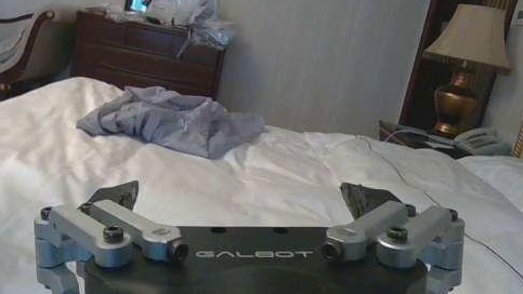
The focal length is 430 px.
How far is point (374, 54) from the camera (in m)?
3.603
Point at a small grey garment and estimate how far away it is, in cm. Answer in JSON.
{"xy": [188, 124], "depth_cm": 123.7}
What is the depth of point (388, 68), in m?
3.613
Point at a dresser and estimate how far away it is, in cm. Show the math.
Pixel: (123, 54)
Opposite edges: (75, 44), (220, 69)
Size in pixels = √((220 - 75)² + (69 - 44)²) = 147 px
Real size ≈ 112.9 cm
Distance from the camera = focal length × real size / size in pixels = 430 × 112.9 / 147 = 330.3 cm
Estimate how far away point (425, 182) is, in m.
1.152
